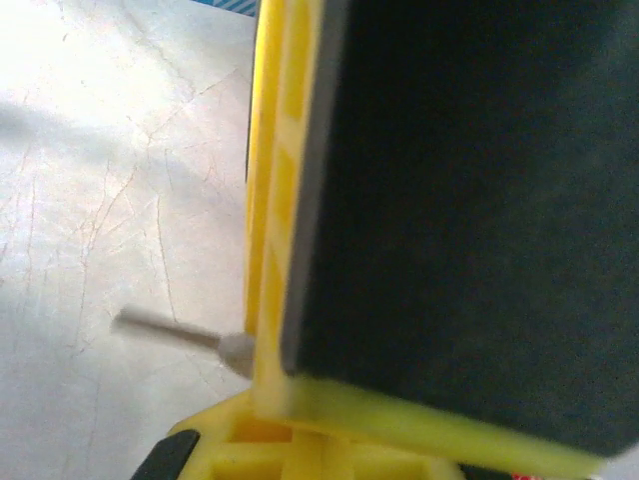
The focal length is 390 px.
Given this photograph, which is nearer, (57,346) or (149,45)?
(57,346)

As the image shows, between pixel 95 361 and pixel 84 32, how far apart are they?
0.250 metres

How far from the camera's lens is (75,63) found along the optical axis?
0.879 feet

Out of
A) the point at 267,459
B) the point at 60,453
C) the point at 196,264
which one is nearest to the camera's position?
the point at 267,459

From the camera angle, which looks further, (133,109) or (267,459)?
(133,109)

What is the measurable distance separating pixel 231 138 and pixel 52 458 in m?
0.203

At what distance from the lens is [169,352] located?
0.598 ft

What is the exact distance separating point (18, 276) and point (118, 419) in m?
0.083

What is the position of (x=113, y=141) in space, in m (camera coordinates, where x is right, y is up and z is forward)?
(-0.125, 0.062, 0.241)

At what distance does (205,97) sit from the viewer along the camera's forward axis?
0.948 ft

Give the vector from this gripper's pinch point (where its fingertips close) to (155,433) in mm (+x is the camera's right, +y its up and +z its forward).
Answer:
(-68, -45, 70)

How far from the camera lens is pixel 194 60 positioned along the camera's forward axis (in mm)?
309

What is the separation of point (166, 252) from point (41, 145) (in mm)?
99

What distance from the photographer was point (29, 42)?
0.872 feet

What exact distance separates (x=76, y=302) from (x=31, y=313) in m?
0.018

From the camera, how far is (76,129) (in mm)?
237

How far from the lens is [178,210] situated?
8.94 inches

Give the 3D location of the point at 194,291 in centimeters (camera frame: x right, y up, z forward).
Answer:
(-6.2, -2.6, 20.3)

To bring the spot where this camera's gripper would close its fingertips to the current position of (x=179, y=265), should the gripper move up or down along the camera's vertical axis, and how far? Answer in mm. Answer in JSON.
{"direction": "up", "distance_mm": 22}

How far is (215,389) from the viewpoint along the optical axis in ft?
0.588

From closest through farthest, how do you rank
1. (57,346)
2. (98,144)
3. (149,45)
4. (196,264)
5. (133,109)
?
(57,346)
(196,264)
(98,144)
(133,109)
(149,45)

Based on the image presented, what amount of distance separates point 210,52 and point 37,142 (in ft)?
0.516

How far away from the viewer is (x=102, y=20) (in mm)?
303

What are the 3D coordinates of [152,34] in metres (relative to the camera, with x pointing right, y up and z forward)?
(-0.131, 0.166, 0.312)

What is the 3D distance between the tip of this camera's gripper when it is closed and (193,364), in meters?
0.109

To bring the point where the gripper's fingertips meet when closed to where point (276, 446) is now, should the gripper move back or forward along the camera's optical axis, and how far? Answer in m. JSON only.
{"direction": "back", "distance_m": 0.033}

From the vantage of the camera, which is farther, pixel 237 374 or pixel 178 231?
pixel 178 231
